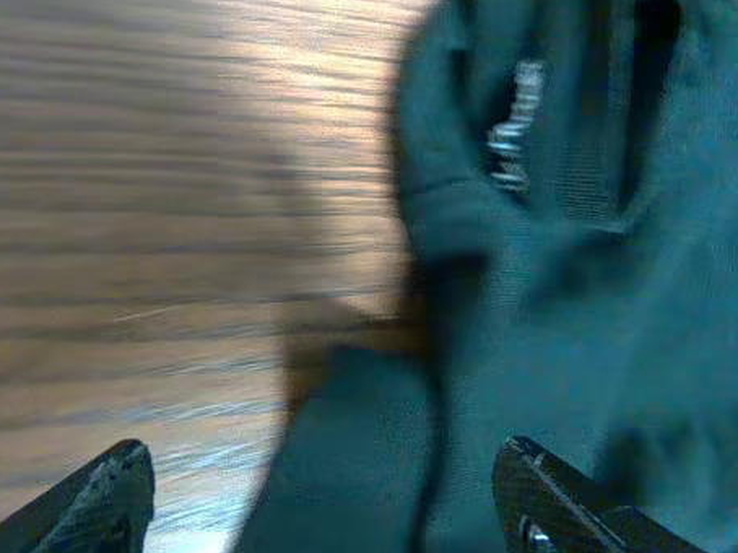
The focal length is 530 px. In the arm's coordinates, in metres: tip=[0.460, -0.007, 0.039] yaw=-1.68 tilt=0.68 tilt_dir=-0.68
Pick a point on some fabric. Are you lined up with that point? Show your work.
Fabric: at (631, 270)
Spot straight below the gripper: (247, 423)
Offset right in the image ≈ 0.138 m
Offset up in the image ≈ 0.047 m
Image right, in the arm's axes = (cos(yaw), sin(yaw)) = (cos(-1.68), sin(-1.68)) = (-0.109, -0.994)
Image up, in the arm's axes = (-sin(yaw), cos(yaw)) = (0.994, -0.109)
Move = offset right × image right + offset up × image up = 0.138 × (-0.109, -0.994) + 0.047 × (0.994, -0.109) = (0.032, -0.142) m
Goal = tip + move = (0.460, -0.007) + (0.032, -0.142) = (0.492, -0.149) m
Length of the move = √(0.032² + (-0.142)²) = 0.146 m
Lined up (within 0.02 m)? 0.146 ≥ 0.02, so no
